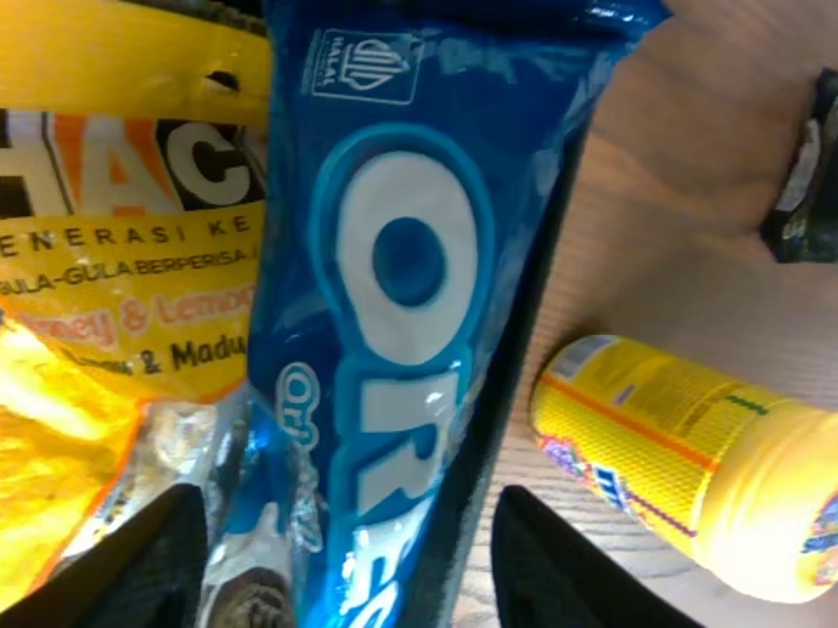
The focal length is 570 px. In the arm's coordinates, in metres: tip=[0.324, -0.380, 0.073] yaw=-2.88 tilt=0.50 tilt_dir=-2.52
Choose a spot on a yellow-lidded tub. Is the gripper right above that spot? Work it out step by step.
Yellow-lidded tub: pixel (746, 471)
Going straight down, the gripper lands at: (338, 514)
Gap right in the image ~ 0.117 m
Gap up in the image ~ -0.022 m (measured in the arm's xy plane; from this camera angle, the point appears above the landing spot)
Image right, in the arm's axes = (cos(yaw), sin(yaw)) = (cos(-2.88), sin(-2.88)) = (-0.966, -0.259)
Image up, in the arm's axes = (-sin(yaw), cos(yaw)) = (0.259, -0.966)
Move = gap right * image right + gap up * image up = 0.117 * (-0.966, -0.259) + (-0.022) * (0.259, -0.966) = (-0.119, -0.009) m
New position = tip + move = (0.324, -0.380) + (-0.119, -0.009) = (0.205, -0.389) m
Length of the move = sqrt((-0.119)**2 + (-0.009)**2) = 0.119 m
Lined up (within 0.02 m)? 0.119 >= 0.02, so no
